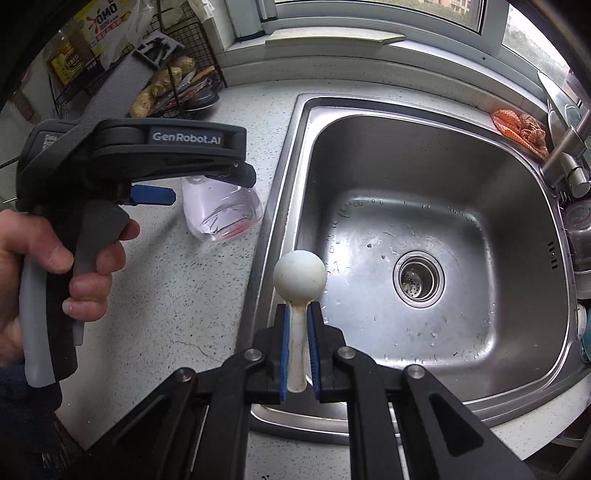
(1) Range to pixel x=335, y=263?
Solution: 38.1 cm
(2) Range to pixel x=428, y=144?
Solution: 27.4 cm
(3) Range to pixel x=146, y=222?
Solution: 22.8 cm
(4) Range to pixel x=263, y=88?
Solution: 30.5 cm
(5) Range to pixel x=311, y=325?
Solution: 10.1 cm
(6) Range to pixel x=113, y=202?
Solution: 9.6 cm
